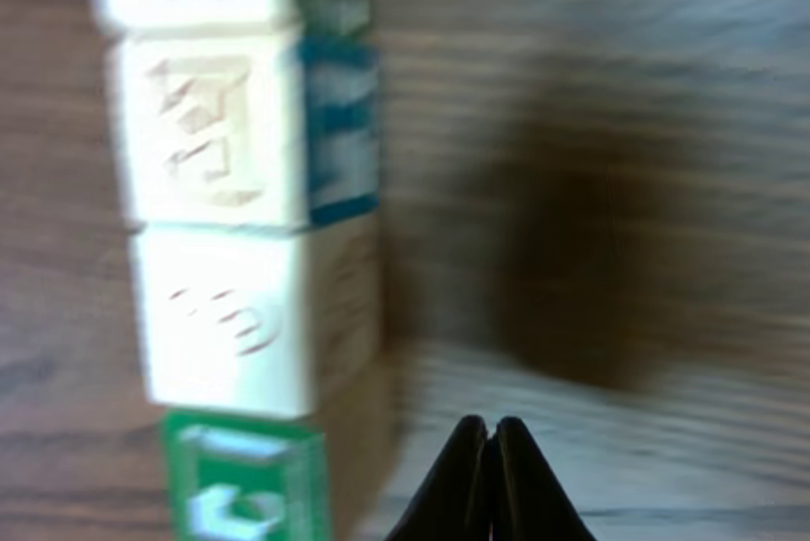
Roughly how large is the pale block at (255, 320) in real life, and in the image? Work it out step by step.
Actual size: about 4.1 cm
Opposite edges: (140, 326), (378, 314)
Size in pixels = sqrt((378 - 140)^2 + (326 - 314)^2) = 238 px
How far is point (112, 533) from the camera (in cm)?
14.9
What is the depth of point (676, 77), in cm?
10.0
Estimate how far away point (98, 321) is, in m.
0.136
